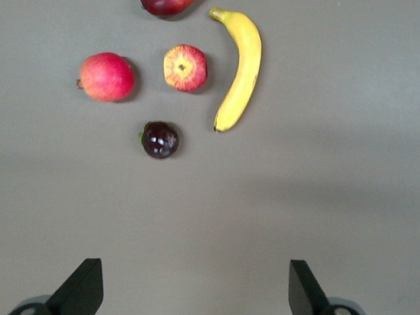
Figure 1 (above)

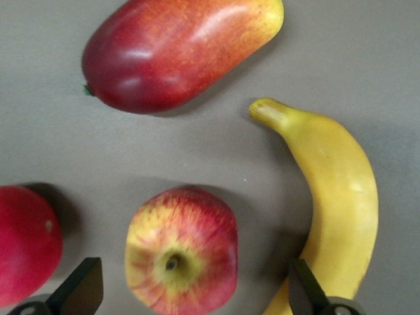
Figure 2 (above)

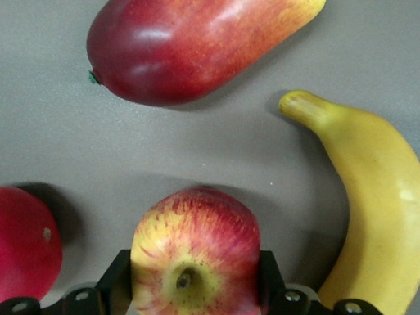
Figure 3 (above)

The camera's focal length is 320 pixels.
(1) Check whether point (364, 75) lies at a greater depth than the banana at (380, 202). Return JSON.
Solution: {"value": true}
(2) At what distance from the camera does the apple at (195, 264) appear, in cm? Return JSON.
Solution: {"value_cm": 13.8}
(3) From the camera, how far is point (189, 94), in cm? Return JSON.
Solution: {"value_cm": 15.4}
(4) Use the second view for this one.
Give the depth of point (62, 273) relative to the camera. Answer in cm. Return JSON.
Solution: {"value_cm": 24.1}
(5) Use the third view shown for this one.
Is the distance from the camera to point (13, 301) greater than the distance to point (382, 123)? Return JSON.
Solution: {"value": false}
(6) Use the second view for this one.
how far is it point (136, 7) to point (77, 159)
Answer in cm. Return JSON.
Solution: {"value_cm": 11.9}
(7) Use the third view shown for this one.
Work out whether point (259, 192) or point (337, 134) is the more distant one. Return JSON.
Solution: {"value": "point (259, 192)"}
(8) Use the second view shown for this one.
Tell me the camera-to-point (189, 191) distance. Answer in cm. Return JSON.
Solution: {"value_cm": 19.0}
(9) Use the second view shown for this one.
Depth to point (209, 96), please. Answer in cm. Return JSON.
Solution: {"value_cm": 22.0}
